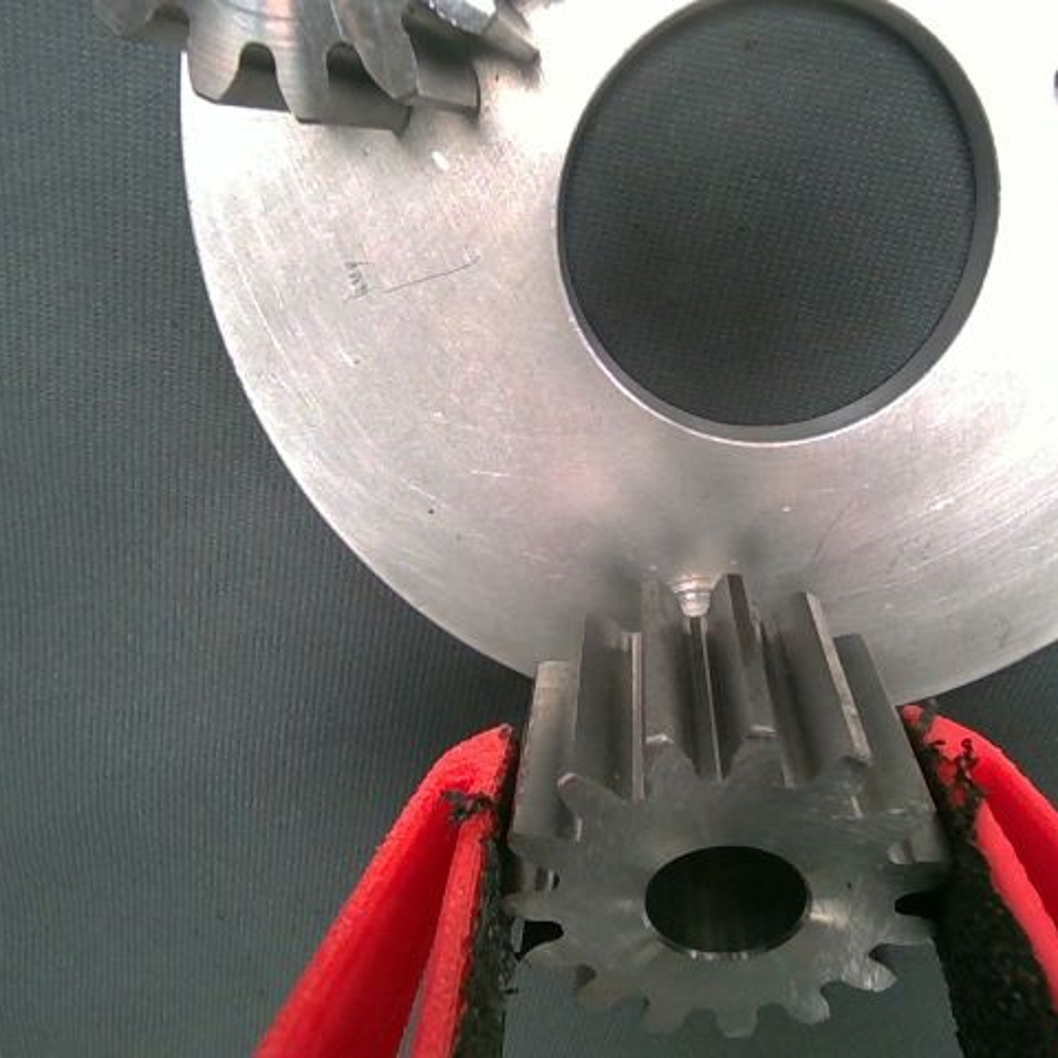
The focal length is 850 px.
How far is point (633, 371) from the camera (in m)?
0.112
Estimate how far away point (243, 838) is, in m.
0.150
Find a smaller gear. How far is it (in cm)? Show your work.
Pixel: (724, 869)
Endpoints: (515, 814), (932, 800)
Span in pixels = √((932 - 515)² + (814 - 800)²) = 417 px
Real span ≈ 3.7 cm
Depth = focal length · real span / span in pixels = 850 · 3.7 / 417 = 7.5 cm
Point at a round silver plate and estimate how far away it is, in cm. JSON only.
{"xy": [444, 439], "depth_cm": 11.2}
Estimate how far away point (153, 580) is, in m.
0.129
